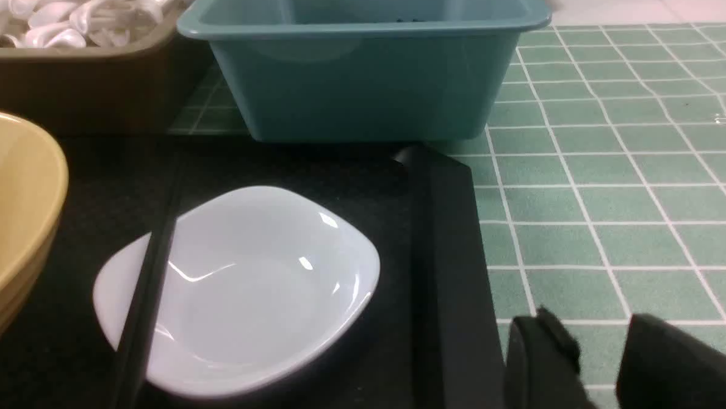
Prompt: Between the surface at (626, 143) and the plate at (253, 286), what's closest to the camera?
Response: The plate at (253, 286), it seems.

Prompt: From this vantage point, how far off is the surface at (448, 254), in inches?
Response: Roughly 11.2 in.

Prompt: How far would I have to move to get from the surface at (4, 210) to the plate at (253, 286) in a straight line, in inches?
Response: Straight line: 5.1 in.

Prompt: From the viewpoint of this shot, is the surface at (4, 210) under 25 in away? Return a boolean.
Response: true

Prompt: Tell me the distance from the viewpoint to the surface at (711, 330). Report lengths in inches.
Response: Around 10.6 in.

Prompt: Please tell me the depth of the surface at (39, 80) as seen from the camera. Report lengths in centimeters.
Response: I'd estimate 38.7 cm.

